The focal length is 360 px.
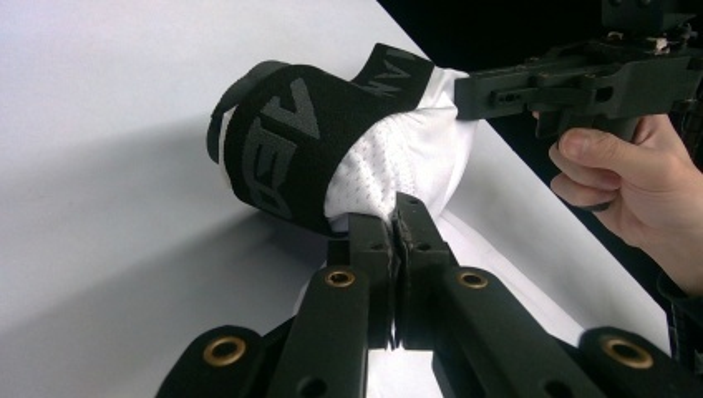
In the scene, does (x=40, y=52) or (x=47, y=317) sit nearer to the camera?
(x=47, y=317)

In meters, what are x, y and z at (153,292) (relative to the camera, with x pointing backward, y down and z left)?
(-0.129, 0.034, 0.072)

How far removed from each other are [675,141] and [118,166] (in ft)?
1.047

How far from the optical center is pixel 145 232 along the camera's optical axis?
0.456 feet

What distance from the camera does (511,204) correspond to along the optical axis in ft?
1.100

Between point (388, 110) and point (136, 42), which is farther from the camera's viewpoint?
point (136, 42)

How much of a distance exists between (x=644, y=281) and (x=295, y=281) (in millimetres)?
458

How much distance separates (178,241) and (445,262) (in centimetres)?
11.0

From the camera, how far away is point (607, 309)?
1.082 feet

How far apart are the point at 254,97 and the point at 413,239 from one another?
60mm

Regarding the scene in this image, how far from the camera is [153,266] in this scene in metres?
0.134

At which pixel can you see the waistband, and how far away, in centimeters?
(282, 150), 10.2 centimeters

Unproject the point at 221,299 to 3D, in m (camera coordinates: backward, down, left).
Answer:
(-0.141, 0.039, 0.051)

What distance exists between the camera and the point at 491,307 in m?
0.064

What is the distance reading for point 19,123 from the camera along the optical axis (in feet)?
0.454

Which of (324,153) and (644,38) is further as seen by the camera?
(644,38)

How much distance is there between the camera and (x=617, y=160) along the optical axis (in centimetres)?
21.9

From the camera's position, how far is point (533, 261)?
11.85 inches
